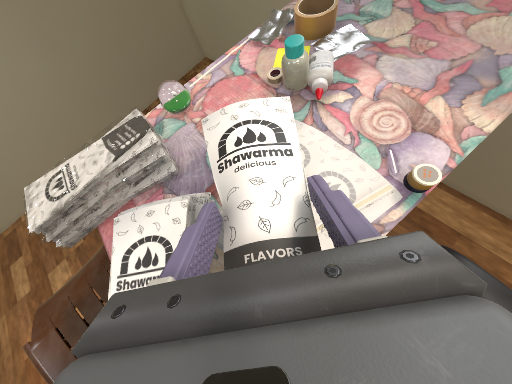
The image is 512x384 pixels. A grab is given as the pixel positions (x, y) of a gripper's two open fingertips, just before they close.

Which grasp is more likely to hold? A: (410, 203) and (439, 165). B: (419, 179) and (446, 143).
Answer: A

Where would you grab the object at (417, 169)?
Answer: [[401, 168], [436, 195]]

